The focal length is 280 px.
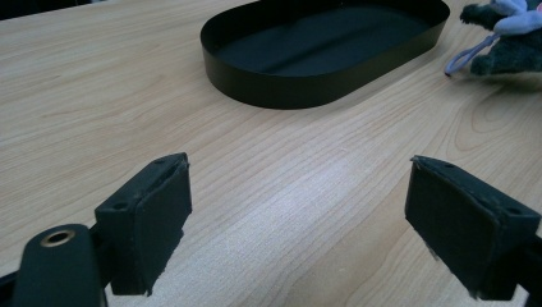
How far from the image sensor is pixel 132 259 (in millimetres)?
66

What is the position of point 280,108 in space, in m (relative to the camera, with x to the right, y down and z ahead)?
(0.008, -0.037, 0.226)

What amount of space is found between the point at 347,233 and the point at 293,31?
0.837 ft

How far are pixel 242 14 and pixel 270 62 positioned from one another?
0.072m

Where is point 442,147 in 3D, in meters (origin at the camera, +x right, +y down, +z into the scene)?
(0.123, -0.004, 0.198)

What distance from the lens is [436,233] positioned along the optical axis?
0.081 m

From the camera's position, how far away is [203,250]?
145 millimetres

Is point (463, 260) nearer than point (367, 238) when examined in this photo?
Yes

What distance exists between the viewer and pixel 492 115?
224 mm

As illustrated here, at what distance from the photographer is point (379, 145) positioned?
7.85 inches

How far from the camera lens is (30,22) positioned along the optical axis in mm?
344

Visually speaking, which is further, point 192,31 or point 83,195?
point 192,31

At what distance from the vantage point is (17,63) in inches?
10.82

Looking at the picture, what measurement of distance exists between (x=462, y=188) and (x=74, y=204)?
0.628 ft

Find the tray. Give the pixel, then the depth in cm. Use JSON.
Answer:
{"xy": [322, 47], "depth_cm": 29.8}

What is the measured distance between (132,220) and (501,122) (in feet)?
0.877

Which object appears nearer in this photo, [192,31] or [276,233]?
[276,233]

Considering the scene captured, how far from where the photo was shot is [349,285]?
0.437 ft
